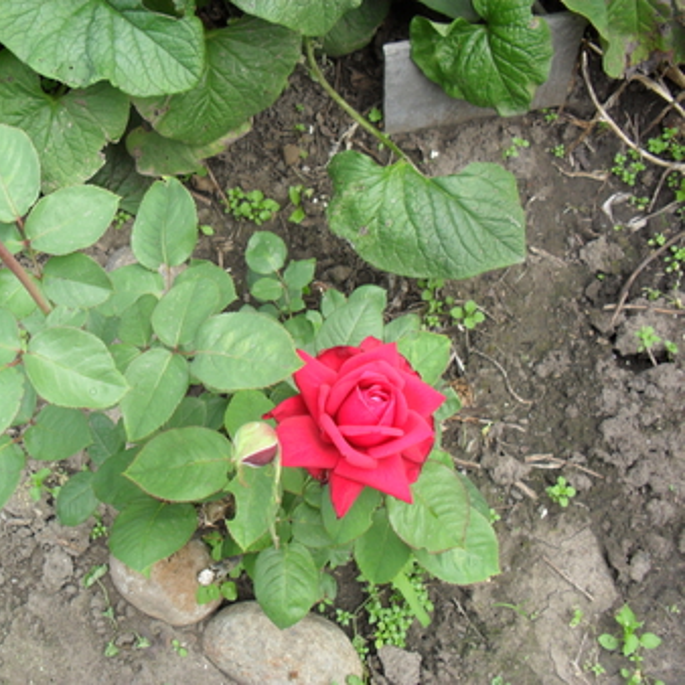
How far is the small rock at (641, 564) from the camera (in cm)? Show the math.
Edge pixels: (640, 549), (640, 582)
Actual size: about 3.1 cm
Apparent size = 582 - 549 = 33 px
Focal length: about 920 px
Distance from the camera = focal length * actual size / apparent size = 920 * 3.1 / 33 = 86.4 cm
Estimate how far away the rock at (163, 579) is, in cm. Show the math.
Edge pixels: (112, 582), (212, 561)
Actual size: about 8.7 cm
Apparent size = sqrt((212 - 112)^2 + (582 - 561)^2) = 102 px
Distance from the camera = focal length * actual size / apparent size = 920 * 8.7 / 102 = 78.5 cm
